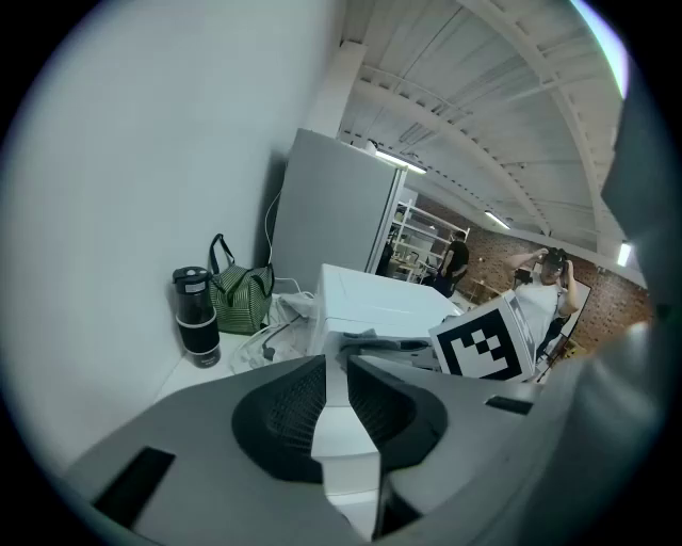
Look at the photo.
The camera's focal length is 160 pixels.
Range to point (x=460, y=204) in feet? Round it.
11
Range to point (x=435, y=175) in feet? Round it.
9
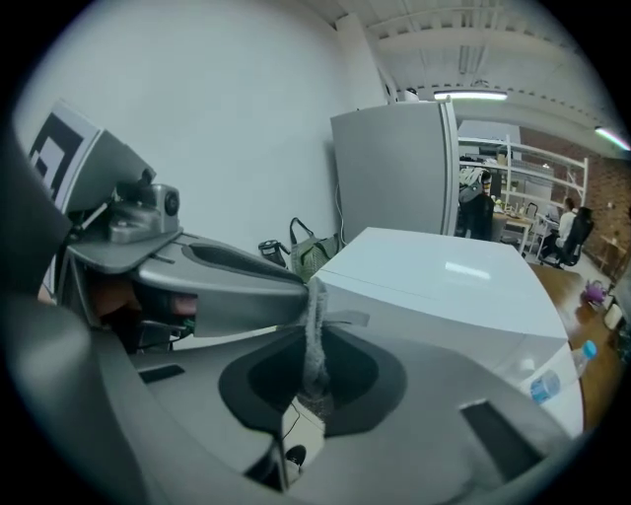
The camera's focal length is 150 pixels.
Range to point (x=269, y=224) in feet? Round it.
2
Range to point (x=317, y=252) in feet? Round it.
2
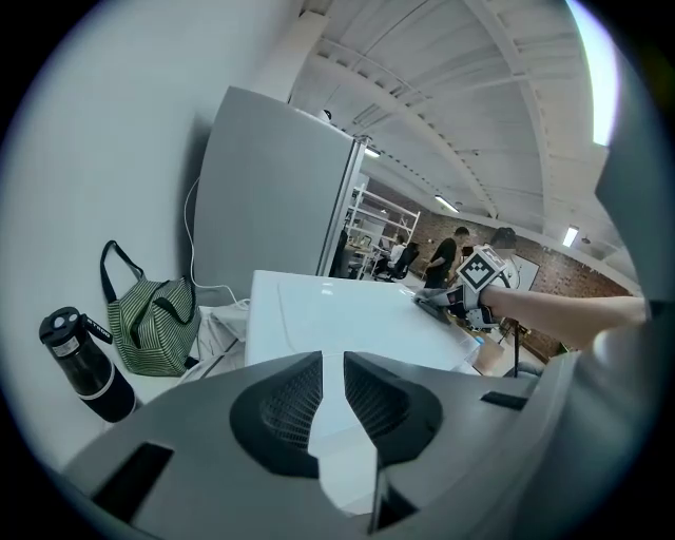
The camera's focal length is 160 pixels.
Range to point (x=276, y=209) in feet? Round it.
2
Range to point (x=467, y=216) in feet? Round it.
11
